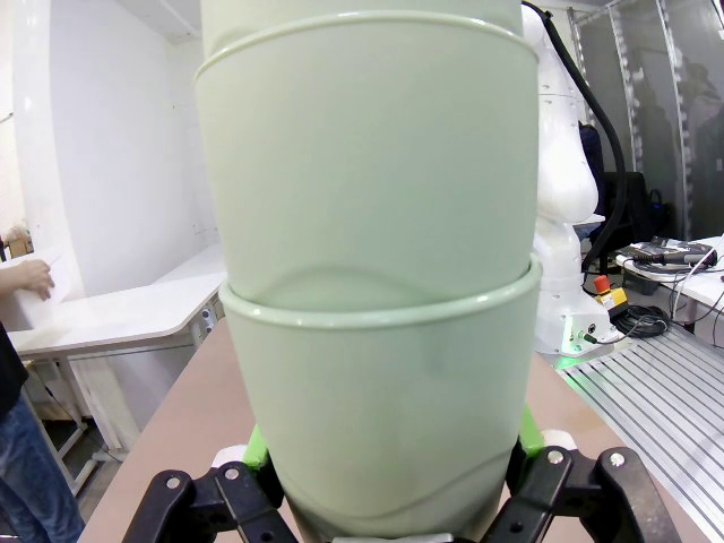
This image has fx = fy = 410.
### Work out how far pixel (716,217) is from the camera's viewpoint. (in metres)
around 2.262 m

### What is the depth separation between pixel (540,476) and pixel (201,318), the farther of the two, in metres?
around 1.141 m

### From the camera, how far is pixel (632,379), in metres?
around 0.671 m

### If you stretched a string from pixel (632,379) straight to pixel (180,173), how long would it be, in metres?
around 3.367 m

